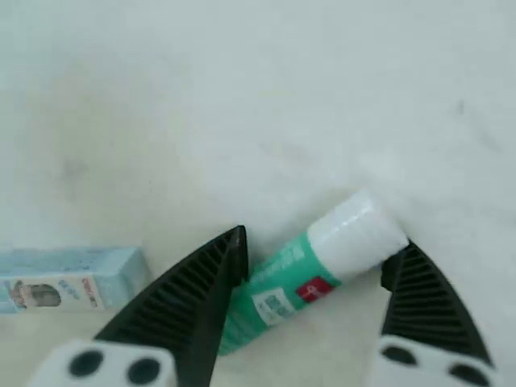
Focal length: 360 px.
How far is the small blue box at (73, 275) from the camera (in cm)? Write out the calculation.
Physical span ~ 2.3 cm
Endpoints: (73, 248), (75, 310)
Apparent span = sqrt((75 - 73)**2 + (310 - 248)**2) = 62 px
Depth = focal length * physical span / apparent span = 360 * 2.3 / 62 = 13.4 cm
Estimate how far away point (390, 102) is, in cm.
10.8
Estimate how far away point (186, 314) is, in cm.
9.5
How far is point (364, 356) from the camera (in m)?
0.147
